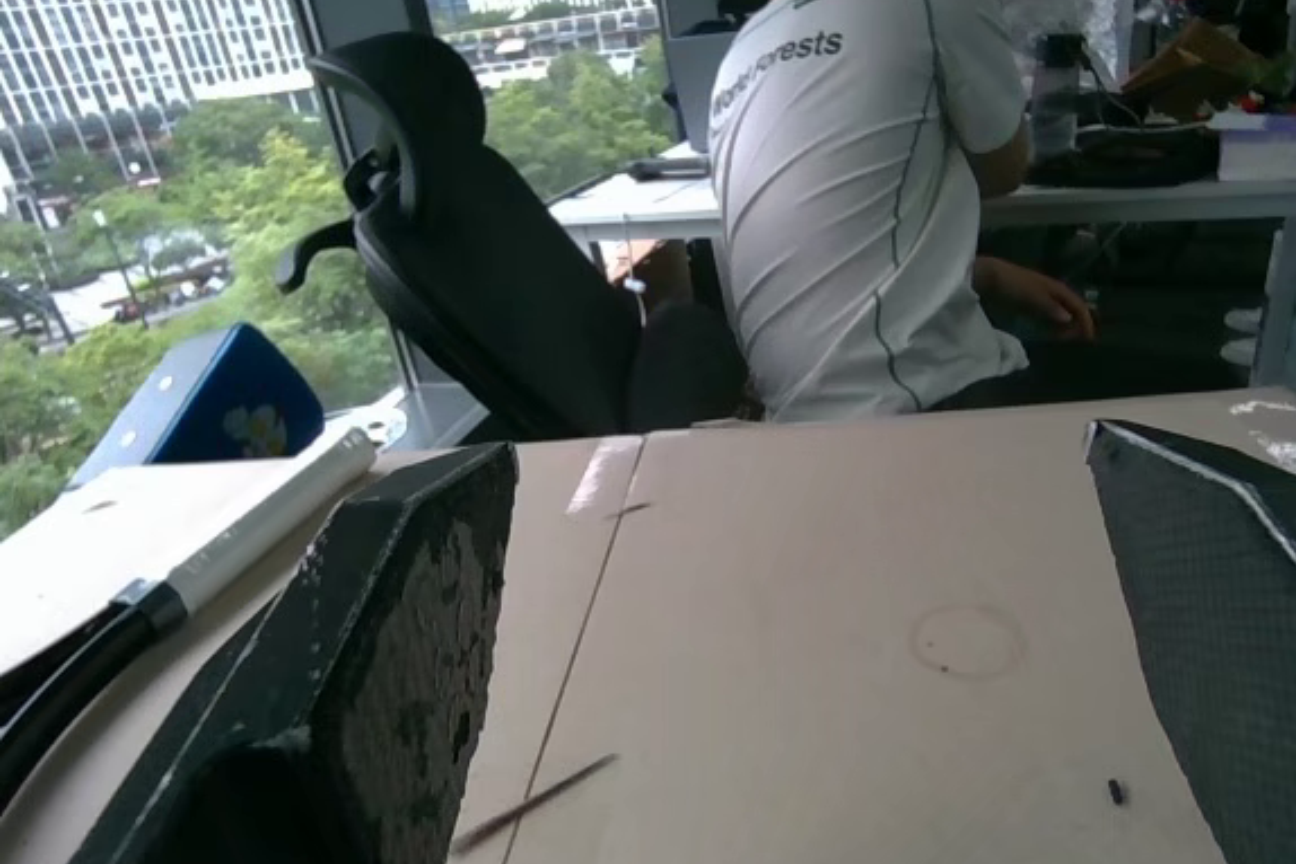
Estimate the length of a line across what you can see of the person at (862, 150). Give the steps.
True size: about 35.2 cm
Opposite edges: (710, 150), (1026, 150)
Size in pixels = 1026 - 710 = 316 px
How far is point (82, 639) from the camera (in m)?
0.439
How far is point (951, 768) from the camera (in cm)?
31.3
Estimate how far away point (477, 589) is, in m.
0.089
